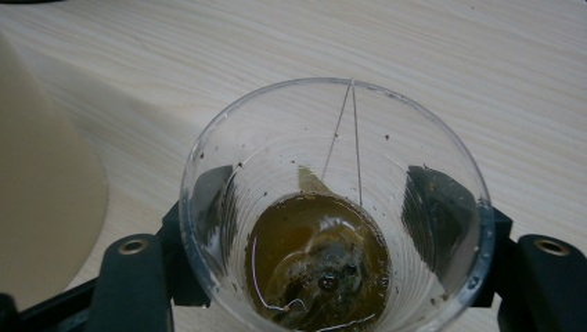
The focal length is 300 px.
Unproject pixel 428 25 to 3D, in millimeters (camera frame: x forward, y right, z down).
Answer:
(278, 126, -131)

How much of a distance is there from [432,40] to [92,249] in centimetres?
29.6

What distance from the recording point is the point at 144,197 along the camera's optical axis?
0.551 feet

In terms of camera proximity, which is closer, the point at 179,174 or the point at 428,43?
the point at 179,174

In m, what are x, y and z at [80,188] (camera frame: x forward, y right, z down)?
(0.139, -0.099, 0.011)

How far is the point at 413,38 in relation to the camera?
0.265 metres

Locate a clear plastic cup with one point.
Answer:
(332, 208)

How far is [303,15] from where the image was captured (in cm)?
27.1

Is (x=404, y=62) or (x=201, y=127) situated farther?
(x=404, y=62)

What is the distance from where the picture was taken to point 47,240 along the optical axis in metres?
0.124

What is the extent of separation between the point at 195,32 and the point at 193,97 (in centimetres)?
7.5

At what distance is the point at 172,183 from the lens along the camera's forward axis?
17.4 cm

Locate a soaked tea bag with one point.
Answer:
(321, 266)

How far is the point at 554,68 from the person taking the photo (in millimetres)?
258

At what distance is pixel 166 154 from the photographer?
0.184 metres

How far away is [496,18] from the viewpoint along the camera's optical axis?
293 millimetres

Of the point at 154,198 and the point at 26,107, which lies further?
the point at 154,198

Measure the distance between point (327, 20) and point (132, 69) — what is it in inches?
6.65

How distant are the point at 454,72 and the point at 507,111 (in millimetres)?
50
